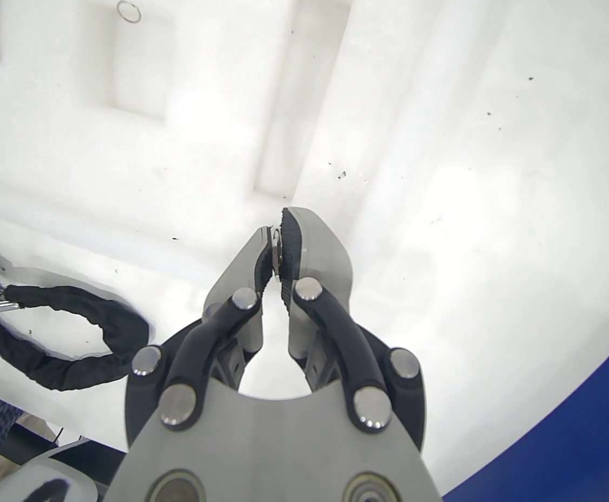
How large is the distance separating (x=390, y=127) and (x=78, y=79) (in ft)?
0.619

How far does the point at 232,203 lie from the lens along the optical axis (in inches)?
6.60

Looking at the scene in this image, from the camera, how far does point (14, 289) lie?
0.189 metres

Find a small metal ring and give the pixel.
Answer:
(129, 11)

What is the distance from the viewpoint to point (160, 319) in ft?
0.731

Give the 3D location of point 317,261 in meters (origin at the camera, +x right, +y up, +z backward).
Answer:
(0.004, -0.004, -0.099)

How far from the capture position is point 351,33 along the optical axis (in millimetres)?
119

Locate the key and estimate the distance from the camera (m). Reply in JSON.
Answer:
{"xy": [276, 246], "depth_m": 0.117}

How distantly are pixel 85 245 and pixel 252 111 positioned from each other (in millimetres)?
171

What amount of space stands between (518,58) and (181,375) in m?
0.196

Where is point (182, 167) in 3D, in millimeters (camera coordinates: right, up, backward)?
(-79, 54, -157)

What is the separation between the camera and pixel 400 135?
0.142 metres

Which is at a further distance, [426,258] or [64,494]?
[64,494]

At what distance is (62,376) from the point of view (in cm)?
24.5

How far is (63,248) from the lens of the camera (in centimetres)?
19.3

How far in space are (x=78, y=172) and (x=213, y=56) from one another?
125 mm

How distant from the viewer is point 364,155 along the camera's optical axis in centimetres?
14.9

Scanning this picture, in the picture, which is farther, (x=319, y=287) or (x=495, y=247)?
(x=495, y=247)

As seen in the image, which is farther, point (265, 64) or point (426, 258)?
point (426, 258)
